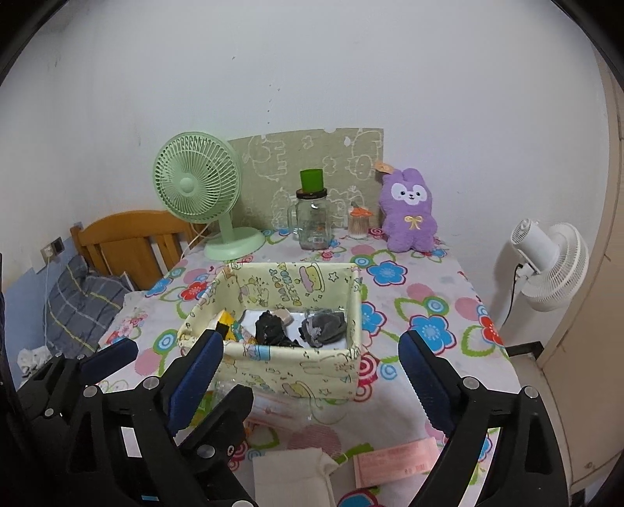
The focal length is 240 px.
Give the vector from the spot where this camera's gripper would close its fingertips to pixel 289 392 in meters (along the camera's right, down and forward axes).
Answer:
(-0.025, 0.108, 0.121)

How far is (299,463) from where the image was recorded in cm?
16.9

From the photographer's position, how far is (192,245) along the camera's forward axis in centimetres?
73.2

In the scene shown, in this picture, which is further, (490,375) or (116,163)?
(116,163)

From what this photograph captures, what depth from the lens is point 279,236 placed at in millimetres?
666

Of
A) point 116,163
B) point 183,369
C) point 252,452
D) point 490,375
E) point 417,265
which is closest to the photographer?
point 183,369

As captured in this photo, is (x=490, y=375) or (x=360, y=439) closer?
(x=360, y=439)

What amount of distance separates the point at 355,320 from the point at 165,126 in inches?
31.28

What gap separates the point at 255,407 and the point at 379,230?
1.837 feet

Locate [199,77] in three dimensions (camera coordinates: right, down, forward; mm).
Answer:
(-326, -558, 482)

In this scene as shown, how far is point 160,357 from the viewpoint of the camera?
1.036 ft

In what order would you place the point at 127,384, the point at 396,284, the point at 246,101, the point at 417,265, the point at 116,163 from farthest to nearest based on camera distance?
1. the point at 116,163
2. the point at 246,101
3. the point at 417,265
4. the point at 396,284
5. the point at 127,384

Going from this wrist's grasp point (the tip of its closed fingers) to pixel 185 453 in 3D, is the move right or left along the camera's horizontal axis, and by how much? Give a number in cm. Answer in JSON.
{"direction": "left", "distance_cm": 4.5}

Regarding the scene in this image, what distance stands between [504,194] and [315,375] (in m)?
0.751

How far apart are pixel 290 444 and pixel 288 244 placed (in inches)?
19.01

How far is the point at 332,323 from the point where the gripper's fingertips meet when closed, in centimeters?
16.6

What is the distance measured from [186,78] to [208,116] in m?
0.165

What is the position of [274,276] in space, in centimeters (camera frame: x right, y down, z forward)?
(-5.1, 1.3, 34.4)

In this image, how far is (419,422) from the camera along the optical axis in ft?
0.684

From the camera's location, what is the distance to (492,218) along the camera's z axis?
58.7 centimetres

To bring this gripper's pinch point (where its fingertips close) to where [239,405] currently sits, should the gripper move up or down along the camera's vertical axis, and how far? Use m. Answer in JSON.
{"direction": "down", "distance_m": 0.027}

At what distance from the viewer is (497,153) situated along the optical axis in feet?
1.582

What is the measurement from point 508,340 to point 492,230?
25.76 inches

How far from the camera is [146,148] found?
0.613 metres

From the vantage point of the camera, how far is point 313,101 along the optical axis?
51.3 cm

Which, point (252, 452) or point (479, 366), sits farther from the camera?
point (479, 366)

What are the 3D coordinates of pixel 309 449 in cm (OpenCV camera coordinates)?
(-0.1, 17.5, 18.4)
